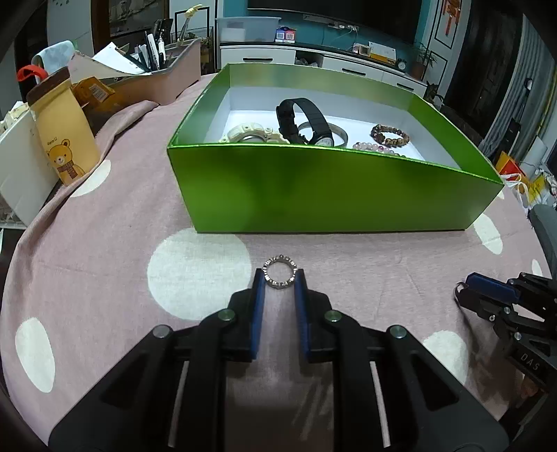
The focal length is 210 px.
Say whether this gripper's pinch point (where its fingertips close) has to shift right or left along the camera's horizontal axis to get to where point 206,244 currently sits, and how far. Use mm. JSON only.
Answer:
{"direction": "left", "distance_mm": 50}

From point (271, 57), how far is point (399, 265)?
1803 mm

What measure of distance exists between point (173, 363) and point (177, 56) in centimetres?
47.5

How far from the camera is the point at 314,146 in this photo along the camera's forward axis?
0.096 metres

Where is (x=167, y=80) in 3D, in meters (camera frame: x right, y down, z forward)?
(-0.182, -0.230, 0.259)

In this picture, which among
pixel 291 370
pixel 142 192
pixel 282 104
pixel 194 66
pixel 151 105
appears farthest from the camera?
pixel 194 66

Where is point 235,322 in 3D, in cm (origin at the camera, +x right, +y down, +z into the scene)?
(-1.7, 4.0, 7.7)

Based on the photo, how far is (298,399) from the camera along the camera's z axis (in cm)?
8.7

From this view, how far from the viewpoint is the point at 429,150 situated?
0.751ft

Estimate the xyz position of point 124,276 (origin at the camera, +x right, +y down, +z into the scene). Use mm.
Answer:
(-109, 39, 119)

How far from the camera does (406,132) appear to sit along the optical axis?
0.276 m

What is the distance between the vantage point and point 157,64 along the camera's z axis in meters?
0.253

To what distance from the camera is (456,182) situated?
0.369 ft

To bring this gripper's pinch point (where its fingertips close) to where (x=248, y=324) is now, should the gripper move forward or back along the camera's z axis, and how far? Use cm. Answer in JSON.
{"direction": "back", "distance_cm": 5.4}

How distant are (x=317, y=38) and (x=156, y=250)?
2.213 metres

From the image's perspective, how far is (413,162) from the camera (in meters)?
0.101

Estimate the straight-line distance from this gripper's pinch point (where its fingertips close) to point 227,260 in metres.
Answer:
0.035

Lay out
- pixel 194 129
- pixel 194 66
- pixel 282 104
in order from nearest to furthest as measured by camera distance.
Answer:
1. pixel 194 129
2. pixel 282 104
3. pixel 194 66

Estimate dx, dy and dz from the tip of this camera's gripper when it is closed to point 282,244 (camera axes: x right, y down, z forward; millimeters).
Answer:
(3, -18, 18)

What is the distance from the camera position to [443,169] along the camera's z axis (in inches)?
4.07

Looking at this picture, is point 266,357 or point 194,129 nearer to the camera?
point 266,357

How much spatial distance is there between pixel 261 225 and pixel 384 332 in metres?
0.100

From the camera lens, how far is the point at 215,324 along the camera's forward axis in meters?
0.073

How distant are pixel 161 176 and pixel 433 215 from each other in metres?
0.248

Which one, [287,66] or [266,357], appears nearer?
[266,357]

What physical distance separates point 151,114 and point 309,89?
0.803 feet

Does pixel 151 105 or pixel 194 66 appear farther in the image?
pixel 194 66
